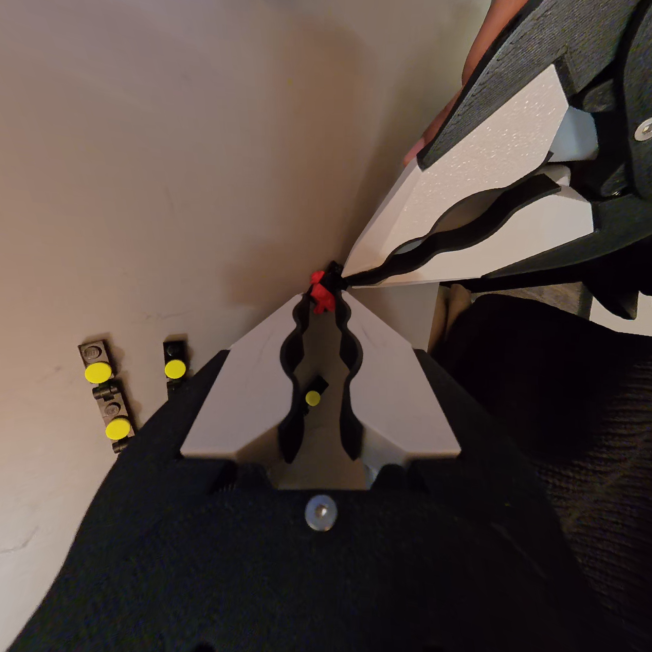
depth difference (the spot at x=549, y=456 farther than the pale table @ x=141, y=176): 4.8 cm
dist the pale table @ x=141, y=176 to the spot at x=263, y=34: 9.7 cm
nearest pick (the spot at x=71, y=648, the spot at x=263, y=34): The spot at x=71, y=648
